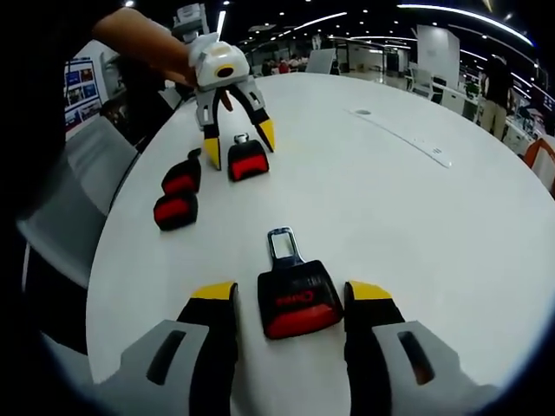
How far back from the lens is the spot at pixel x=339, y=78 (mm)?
921 mm.
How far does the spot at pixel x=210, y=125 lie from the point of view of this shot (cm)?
23.7 cm.
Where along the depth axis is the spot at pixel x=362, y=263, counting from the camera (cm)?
13.1 cm.
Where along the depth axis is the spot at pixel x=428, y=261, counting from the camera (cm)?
11.6 cm.
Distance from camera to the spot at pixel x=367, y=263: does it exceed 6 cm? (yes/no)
Yes.
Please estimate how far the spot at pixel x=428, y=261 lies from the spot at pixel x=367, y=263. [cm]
6.1 cm.
